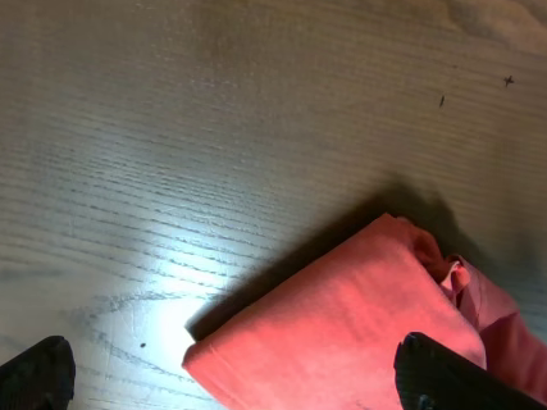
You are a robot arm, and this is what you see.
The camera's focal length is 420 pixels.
Query: Tell me the distance from the camera to the spot at (118, 260). Measure in mm.
Result: 247
Query: between the spot at (213, 360) and the spot at (109, 55) which is further from camera
Result: spot at (213, 360)
Query: In the actual world, the spot at (109, 55) is how far from the spot at (336, 301) (mm)?
Result: 182
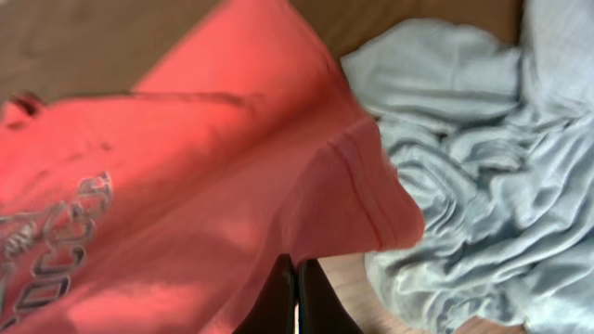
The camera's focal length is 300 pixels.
Query: Tell me the distance from the camera to the spot at (533, 97). Measure in mm.
Result: 305
Query: between the spot at (338, 63) and the spot at (120, 21) which is further from camera
Result: spot at (120, 21)
Query: In the actual world, the spot at (66, 212) is how far from the spot at (120, 21) (mm)?
Result: 286
